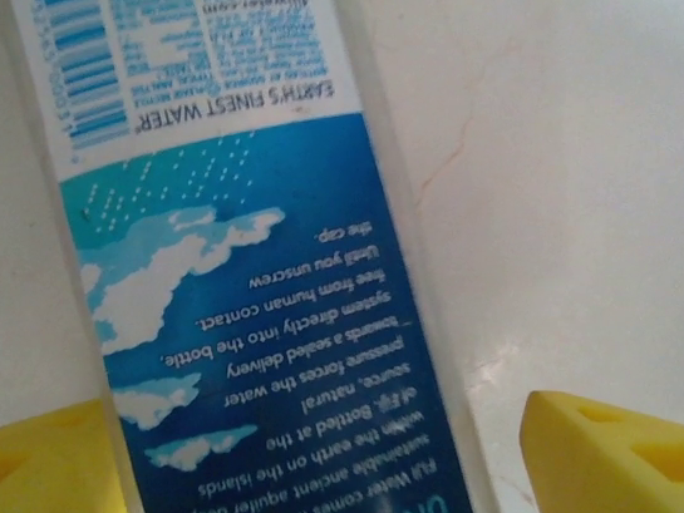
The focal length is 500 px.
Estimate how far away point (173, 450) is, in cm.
5.8
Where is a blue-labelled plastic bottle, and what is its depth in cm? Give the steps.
Location: (261, 312)
Opposite edges: (80, 291), (391, 213)
Span in pixels = sqrt((391 - 80)^2 + (291 - 213)^2) = 321 px
Actual span ≈ 3.9 cm
Depth = focal length * actual span / span in pixels = 500 * 3.9 / 321 = 6.1 cm
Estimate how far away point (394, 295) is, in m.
0.064
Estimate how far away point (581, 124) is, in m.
0.126
